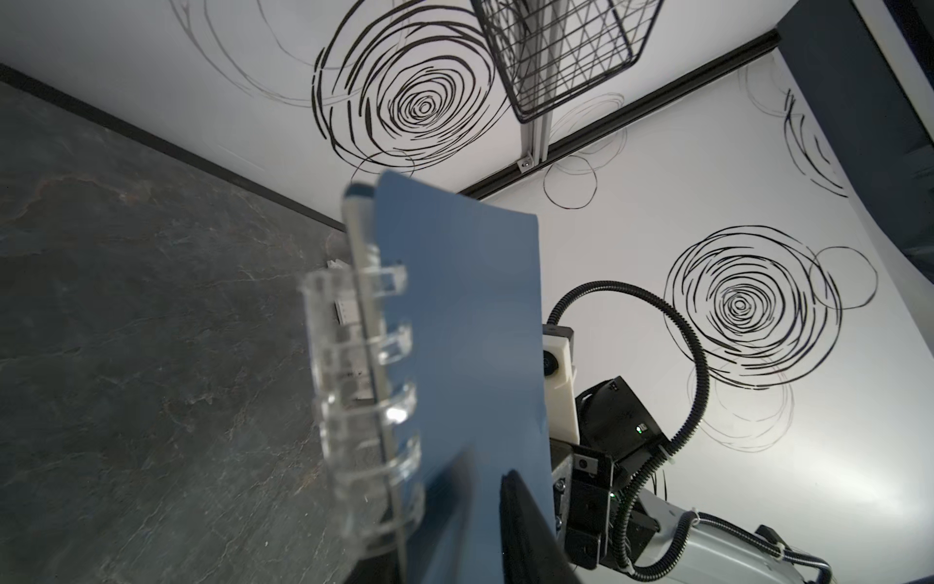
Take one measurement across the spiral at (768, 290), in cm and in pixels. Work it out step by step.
Physical span ≈ 31.2 cm
Edge pixels: (736, 386), (788, 234)
Span in pixels = sqrt((788 - 736)^2 + (386 - 234)^2) = 161 px
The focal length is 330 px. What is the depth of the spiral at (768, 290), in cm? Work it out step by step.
Depth = focal length * physical span / span in pixels = 330 * 31.2 / 161 = 64.0 cm
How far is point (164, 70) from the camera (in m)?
0.292
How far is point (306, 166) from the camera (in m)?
0.481
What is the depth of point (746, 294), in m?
0.681
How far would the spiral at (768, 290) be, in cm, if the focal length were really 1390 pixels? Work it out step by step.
Depth = focal length * physical span / span in pixels = 1390 * 31.2 / 161 = 269.4 cm
